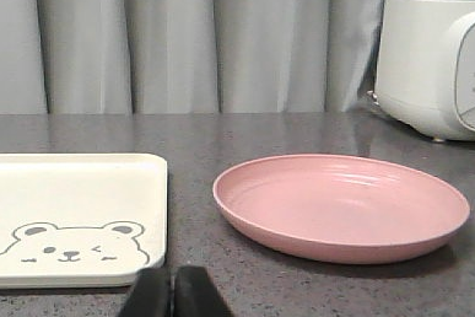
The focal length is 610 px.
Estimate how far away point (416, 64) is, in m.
0.707
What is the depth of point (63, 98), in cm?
90.3
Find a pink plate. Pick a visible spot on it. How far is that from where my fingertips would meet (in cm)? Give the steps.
Where the fingertips would meet: pixel (175, 312), depth ≈ 12.0 cm
Pink plate: pixel (339, 209), depth ≈ 51.0 cm
Forward = object depth − fingertip depth = 51.0 − 12.0 = 39.0 cm
Right of the fingertips ≈ 13.7 cm
Down from the fingertips ≈ 1.1 cm
Total distance = √(forward² + right² + down²) = √(39.0² + 13.7² + 1.1²) = 41.4 cm
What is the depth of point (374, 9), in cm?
84.0
